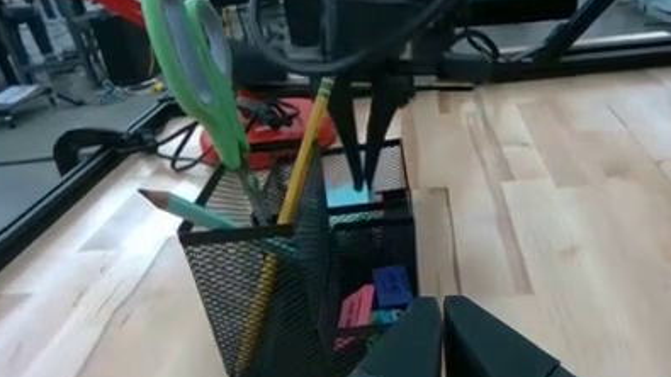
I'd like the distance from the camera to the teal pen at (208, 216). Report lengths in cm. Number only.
25.0
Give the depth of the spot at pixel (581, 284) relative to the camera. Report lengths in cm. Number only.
32.6
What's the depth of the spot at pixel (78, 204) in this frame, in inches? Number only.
21.3
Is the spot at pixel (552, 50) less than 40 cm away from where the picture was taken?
No.
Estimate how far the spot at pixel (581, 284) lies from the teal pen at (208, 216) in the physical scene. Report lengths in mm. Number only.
227
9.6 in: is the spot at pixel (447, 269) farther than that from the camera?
Yes.
